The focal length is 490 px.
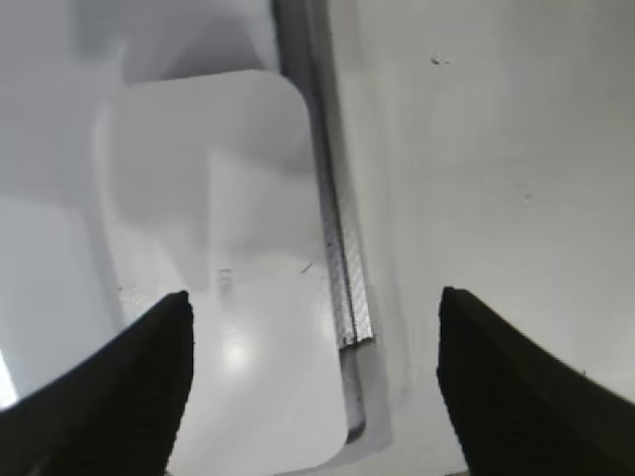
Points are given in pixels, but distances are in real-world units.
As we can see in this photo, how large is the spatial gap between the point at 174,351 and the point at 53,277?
0.300ft

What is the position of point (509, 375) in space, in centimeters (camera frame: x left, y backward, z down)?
(-3.2, -8.3, 2.6)

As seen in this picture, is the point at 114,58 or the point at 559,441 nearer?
the point at 559,441

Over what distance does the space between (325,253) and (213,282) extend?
34 millimetres

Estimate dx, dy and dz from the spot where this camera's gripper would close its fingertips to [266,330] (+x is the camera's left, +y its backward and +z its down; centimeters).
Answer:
(1.5, -2.5, 0.8)

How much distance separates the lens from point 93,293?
0.174 meters

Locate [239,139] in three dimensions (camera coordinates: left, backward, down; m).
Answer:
(0.023, -0.139, -0.023)

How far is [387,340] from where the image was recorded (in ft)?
0.646

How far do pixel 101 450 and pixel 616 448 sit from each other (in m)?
0.070

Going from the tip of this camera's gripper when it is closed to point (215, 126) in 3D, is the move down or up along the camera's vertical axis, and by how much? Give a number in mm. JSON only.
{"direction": "up", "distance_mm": 52}

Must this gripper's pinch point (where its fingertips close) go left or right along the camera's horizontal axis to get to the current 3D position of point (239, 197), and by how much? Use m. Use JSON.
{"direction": "left", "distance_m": 0.022}

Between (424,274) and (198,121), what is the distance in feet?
0.343

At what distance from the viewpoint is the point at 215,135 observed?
0.453 ft

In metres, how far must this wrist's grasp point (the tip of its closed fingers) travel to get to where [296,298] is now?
0.025

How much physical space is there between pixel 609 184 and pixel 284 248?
0.134 meters

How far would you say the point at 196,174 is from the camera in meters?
0.138

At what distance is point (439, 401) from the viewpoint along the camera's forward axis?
20.6cm

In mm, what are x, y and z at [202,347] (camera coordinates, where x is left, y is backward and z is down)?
(35, -146, 38)

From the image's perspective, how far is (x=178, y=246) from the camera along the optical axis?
139 mm

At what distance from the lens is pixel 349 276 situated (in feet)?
0.580

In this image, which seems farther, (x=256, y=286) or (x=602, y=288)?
(x=602, y=288)

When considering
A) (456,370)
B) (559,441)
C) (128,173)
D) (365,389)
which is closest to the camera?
(559,441)

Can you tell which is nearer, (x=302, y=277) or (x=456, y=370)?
(x=456, y=370)

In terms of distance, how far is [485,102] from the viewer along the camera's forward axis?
7.03 inches

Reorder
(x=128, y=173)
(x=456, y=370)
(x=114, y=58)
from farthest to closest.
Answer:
(x=114, y=58) > (x=128, y=173) > (x=456, y=370)

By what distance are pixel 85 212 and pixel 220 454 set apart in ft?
0.303

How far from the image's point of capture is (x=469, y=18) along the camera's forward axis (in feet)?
0.562
